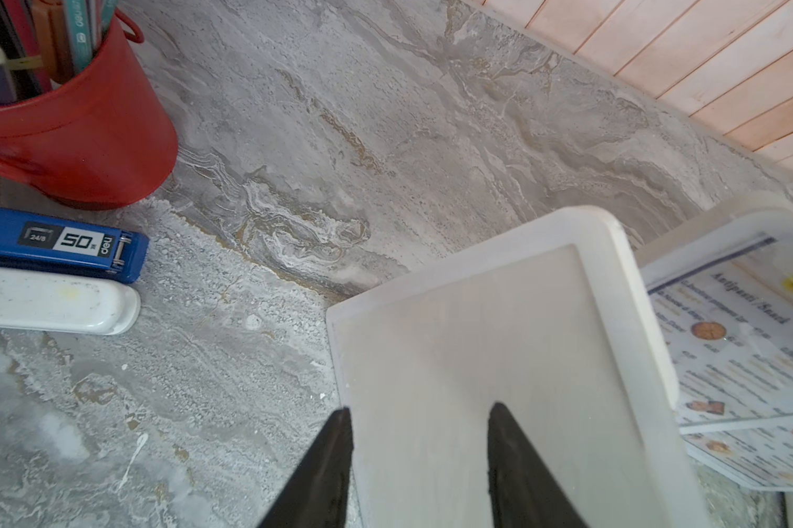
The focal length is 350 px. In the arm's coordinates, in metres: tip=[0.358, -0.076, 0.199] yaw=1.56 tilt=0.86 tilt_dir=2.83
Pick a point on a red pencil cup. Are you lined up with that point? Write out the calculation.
Red pencil cup: at (83, 141)
Going straight down, the gripper lands at: (342, 380)
Gap right in the picture ≈ -0.146 m
Gap up in the picture ≈ 0.112 m
Picture right, in the arm's axes = (cos(yaw), sin(yaw)) = (cos(1.56), sin(1.56)) = (0.011, 1.000)
Picture up, in the arm's axes = (-sin(yaw), cos(yaw)) = (-1.000, 0.011)
Move = gap right × picture right + gap up × picture up = -0.146 × (0.011, 1.000) + 0.112 × (-1.000, 0.011) = (-0.114, -0.145) m
Target = tip + move = (0.358, -0.076) + (-0.114, -0.145) = (0.244, -0.221) m
Length of the move = √((-0.114)² + (-0.145)²) = 0.184 m
Lined up (within 0.02 m)? 0.184 ≥ 0.02, so no
